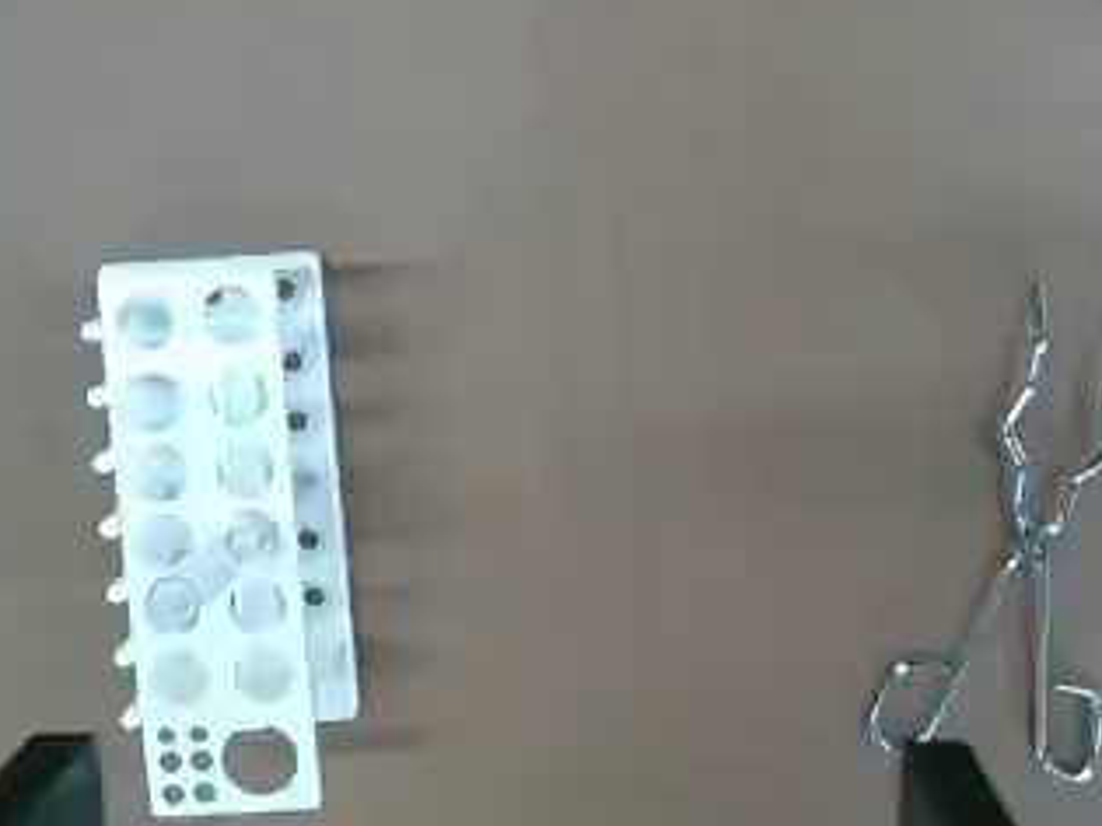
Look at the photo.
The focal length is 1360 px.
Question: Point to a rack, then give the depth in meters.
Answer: [218, 533], 0.538m

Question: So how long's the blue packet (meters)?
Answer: I can't answer that: there isn't a blue packet in the photo.

